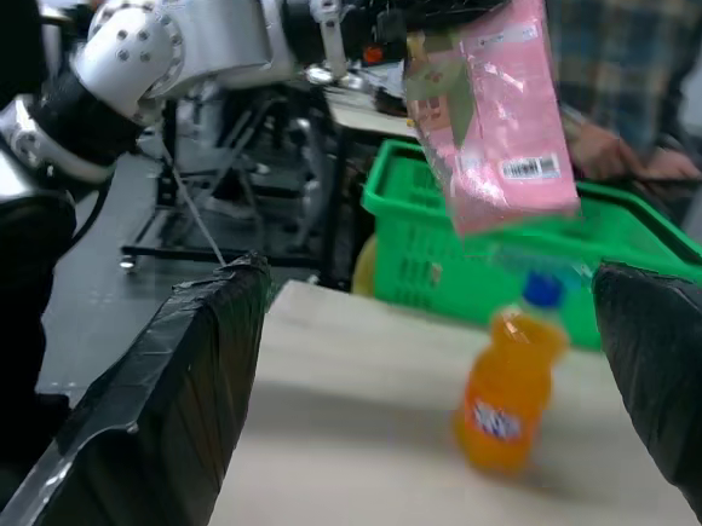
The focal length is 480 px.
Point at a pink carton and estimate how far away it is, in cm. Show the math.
Location: (479, 90)
Edges: (407, 95), (549, 70)
Apparent size = √((549 − 407)² + (95 − 70)²) = 144 px
True size ≈ 9.1 cm
Depth = focal length × true size ÷ apparent size = 480 × 9.1 ÷ 144 = 30.3 cm
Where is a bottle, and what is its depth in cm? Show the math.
Location: (506, 396)
Edges: (477, 358), (551, 385)
Apparent size = √((551 − 477)² + (385 − 358)²) = 79 px
True size ≈ 5.7 cm
Depth = focal length × true size ÷ apparent size = 480 × 5.7 ÷ 79 = 34.6 cm
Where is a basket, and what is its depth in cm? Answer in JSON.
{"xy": [429, 271], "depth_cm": 56.7}
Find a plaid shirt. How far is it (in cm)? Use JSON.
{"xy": [627, 6], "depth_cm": 83.7}
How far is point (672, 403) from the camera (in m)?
0.073
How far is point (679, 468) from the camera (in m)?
0.073
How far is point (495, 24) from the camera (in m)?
0.305
